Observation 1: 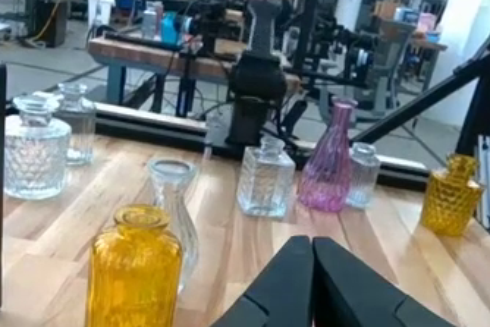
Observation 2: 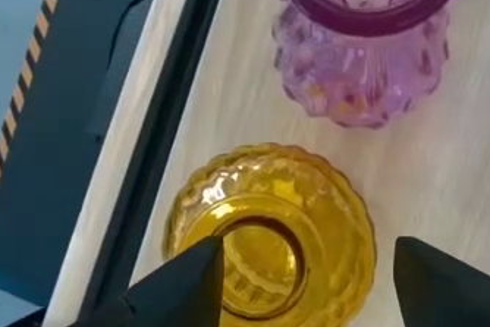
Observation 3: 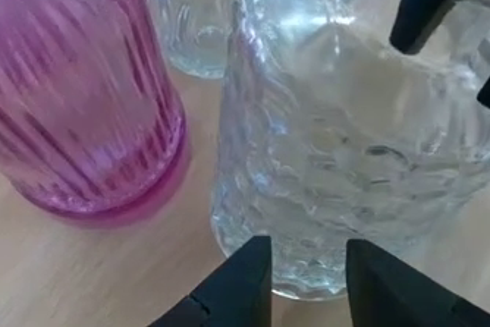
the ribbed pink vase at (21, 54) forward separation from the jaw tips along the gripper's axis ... 0.5 cm
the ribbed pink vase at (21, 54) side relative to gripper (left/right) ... Left
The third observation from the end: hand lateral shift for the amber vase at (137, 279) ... Left 9.7 cm
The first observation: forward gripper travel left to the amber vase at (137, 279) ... 16.4 cm
